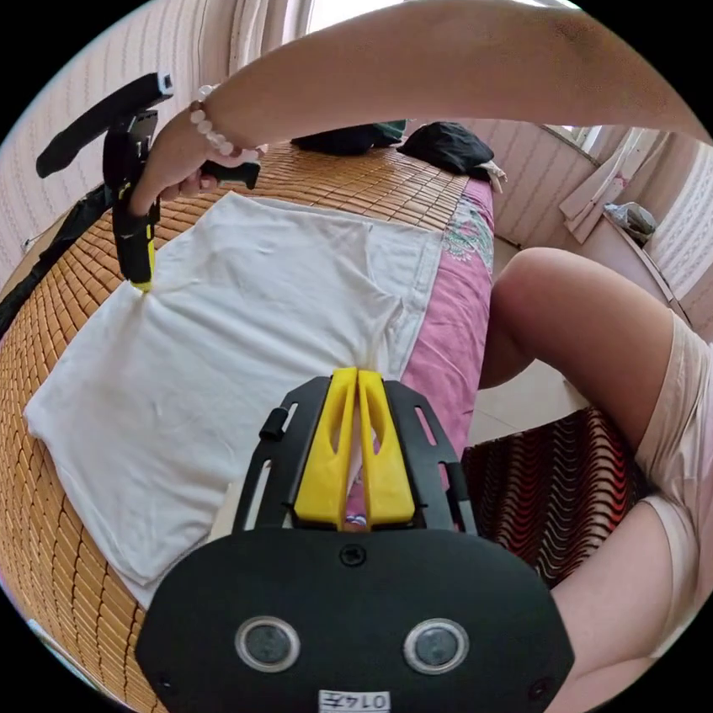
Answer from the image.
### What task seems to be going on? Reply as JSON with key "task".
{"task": "folding or spreading out fabric"}

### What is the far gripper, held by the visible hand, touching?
White cloth

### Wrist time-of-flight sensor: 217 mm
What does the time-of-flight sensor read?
217 mm

### Who's closer to the camera, point (250, 194) or the spot located at (232, 336)? Answer in a sentence.
Measured from the camera, the closer of point (250, 194) and the spot located at (232, 336) is the spot located at (232, 336).

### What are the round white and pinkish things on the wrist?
A beaded bracelet

